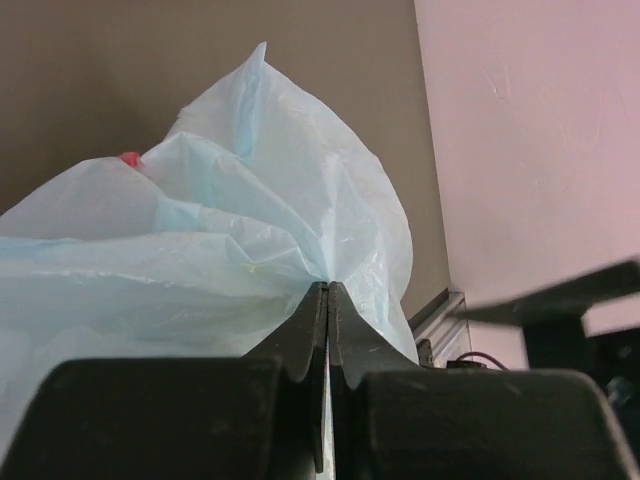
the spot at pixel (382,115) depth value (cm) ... 60
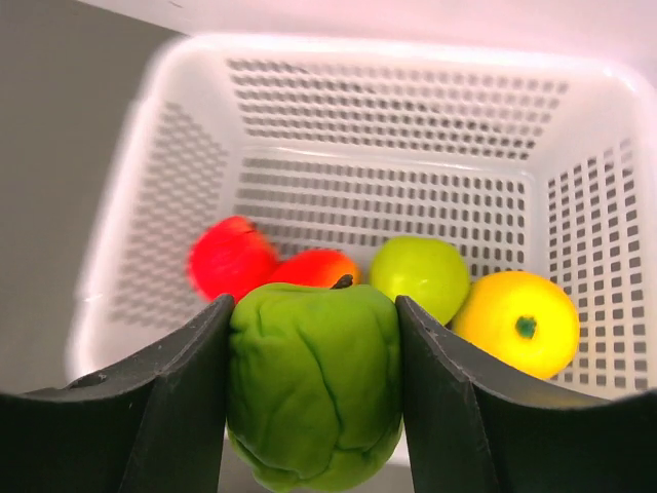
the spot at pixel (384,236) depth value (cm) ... 35
